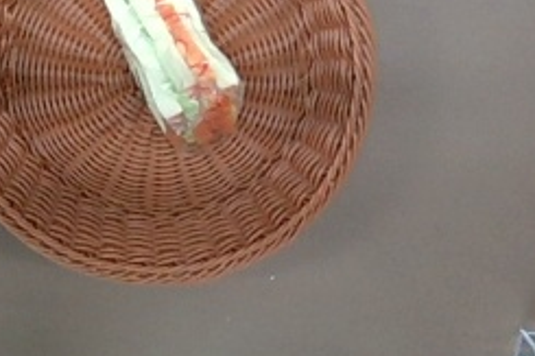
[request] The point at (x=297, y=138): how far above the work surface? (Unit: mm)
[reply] 26
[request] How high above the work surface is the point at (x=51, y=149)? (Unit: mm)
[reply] 17
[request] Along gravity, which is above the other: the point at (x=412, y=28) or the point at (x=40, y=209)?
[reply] point at (x=40, y=209)
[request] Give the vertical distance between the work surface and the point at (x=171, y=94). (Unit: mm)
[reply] 127
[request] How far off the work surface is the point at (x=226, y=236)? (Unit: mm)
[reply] 41
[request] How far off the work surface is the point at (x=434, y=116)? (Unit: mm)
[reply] 0
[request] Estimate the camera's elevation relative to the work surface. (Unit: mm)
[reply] 605
